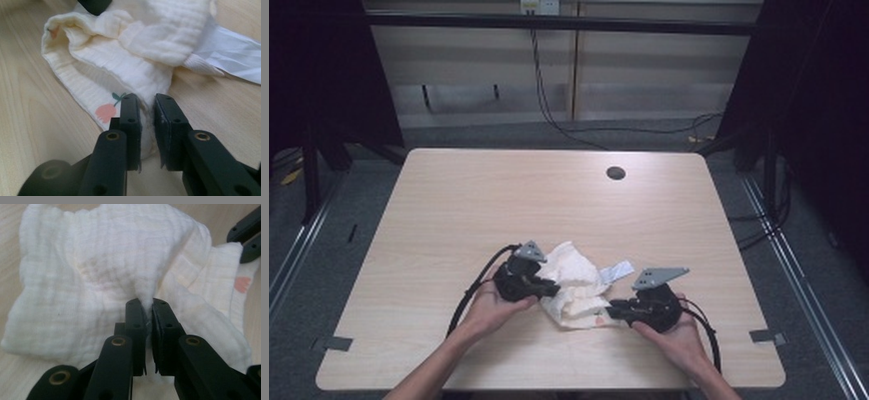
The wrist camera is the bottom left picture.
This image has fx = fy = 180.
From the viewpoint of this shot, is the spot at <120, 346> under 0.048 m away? nope
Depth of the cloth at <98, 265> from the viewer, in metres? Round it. 0.11 m, roughly.
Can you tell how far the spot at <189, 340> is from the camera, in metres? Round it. It's about 0.07 m away.
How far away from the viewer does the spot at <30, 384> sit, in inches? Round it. Approximately 4 in.
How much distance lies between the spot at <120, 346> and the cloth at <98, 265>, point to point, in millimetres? 63 mm or so.
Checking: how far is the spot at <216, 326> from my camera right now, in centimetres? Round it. Its depth is about 10 cm.
